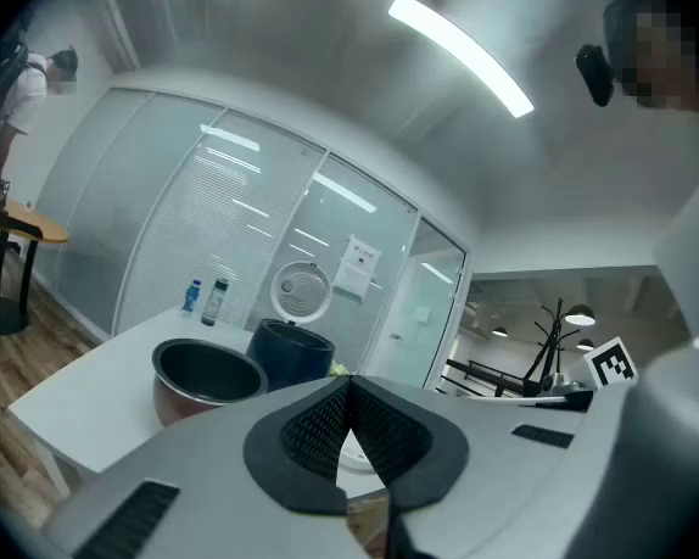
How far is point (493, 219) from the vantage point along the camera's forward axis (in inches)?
84.82

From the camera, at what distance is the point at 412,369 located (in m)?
2.08

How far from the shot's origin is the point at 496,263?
6.245 ft

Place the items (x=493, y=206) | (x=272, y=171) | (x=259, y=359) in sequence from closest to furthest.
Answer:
(x=259, y=359), (x=272, y=171), (x=493, y=206)

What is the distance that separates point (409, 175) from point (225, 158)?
1810 mm

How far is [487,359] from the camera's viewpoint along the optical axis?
429.0 centimetres

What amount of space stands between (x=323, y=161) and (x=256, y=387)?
1.75 meters

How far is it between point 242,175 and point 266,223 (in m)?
0.47

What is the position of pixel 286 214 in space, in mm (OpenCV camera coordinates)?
(-499, -519, 1389)

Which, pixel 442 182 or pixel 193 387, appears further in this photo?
pixel 442 182

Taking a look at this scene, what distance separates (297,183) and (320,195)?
0.726 feet

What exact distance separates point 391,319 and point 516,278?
1563 millimetres

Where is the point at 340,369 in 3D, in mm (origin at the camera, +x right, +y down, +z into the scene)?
(-42, 420, 802)

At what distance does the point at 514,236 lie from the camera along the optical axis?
5.975ft

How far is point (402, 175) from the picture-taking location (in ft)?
5.93

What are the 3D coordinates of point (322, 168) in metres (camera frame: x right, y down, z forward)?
(-0.242, -0.996, 1.504)

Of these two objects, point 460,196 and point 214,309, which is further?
point 460,196

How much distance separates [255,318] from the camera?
129.0cm

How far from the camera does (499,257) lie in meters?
1.89

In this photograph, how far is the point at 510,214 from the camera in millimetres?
1960

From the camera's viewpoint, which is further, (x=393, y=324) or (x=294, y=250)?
(x=393, y=324)

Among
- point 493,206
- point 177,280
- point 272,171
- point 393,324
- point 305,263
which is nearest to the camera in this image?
point 305,263

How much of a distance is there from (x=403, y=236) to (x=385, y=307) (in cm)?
72.8
